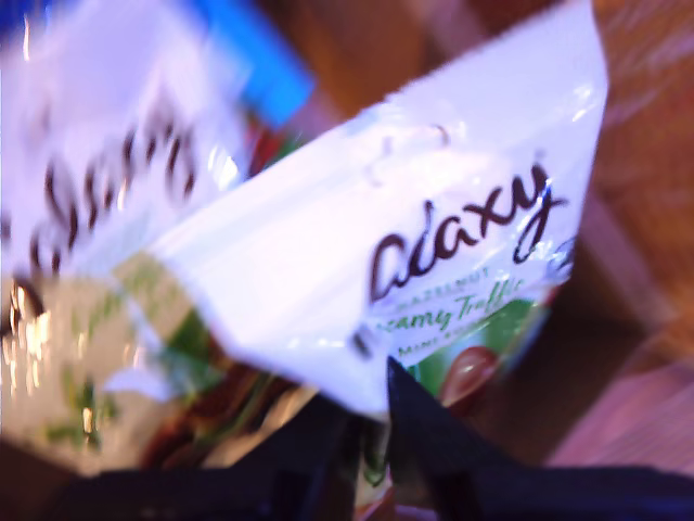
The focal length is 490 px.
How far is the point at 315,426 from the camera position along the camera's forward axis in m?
0.094

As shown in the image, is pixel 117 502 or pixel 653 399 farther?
pixel 653 399

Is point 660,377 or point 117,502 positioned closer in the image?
point 117,502

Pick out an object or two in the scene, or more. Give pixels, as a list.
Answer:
- packet (434,261)

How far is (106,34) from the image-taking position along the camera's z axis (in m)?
0.121

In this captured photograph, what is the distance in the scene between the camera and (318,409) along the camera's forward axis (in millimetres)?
101

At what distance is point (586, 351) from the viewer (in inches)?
7.03

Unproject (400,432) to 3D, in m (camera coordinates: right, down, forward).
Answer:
(0.010, 0.034, 0.101)

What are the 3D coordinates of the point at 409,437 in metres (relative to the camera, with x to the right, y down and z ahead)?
(0.010, 0.032, 0.093)

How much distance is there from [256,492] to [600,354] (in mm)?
154

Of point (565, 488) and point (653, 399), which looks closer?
point (565, 488)

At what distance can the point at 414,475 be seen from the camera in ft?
0.301

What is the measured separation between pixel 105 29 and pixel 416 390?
11.5cm

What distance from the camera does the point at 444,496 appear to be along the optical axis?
0.237ft

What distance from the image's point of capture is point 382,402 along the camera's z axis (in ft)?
0.364

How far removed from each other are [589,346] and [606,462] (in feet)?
0.255

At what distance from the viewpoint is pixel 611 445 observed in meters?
0.222

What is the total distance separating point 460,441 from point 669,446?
0.645 ft
